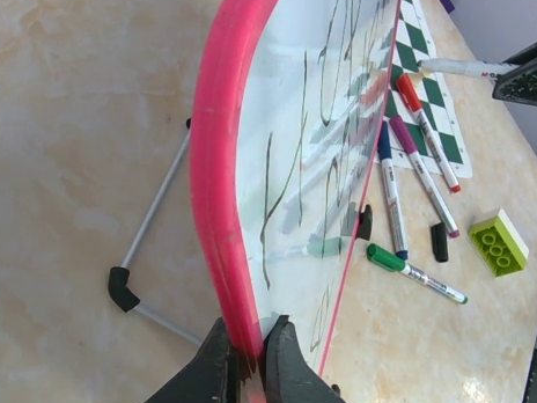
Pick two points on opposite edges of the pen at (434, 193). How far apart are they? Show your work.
Actual size ≈ 14.1 cm
Endpoints: (393, 117), (457, 236)
Size in the image = √((457 - 393)² + (236 - 117)²) = 135 px
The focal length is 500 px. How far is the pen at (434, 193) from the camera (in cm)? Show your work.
Distance = focal length × actual size / size in the image = 500 × 14.1 / 135 = 52.2 cm
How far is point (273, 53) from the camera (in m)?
0.095
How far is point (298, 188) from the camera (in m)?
0.136
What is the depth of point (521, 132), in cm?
74.8
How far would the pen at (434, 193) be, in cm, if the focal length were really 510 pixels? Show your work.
Distance = focal length × actual size / size in the image = 510 × 14.1 / 135 = 53.3 cm
